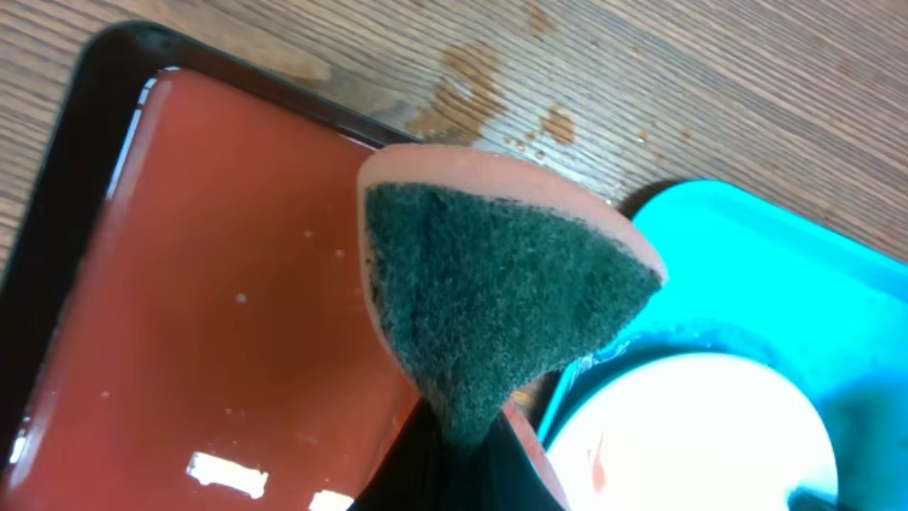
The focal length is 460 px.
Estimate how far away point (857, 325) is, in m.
0.283
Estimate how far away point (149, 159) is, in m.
0.217
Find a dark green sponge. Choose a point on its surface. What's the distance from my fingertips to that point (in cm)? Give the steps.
Where the fingertips would meet: at (450, 420), depth: about 9.5 cm
Dark green sponge: at (508, 290), depth: about 7.4 cm
Ahead = object depth - fingertip depth = 7.4 - 9.5 = -2.1 cm
Right of the fingertips: about 1.0 cm
Down from the fingertips: about -2.8 cm
Distance = sqrt(ahead^2 + right^2 + down^2) = sqrt((-2.1)^2 + 1.0^2 + (-2.8)^2) = 3.6 cm
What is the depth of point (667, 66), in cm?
25.2
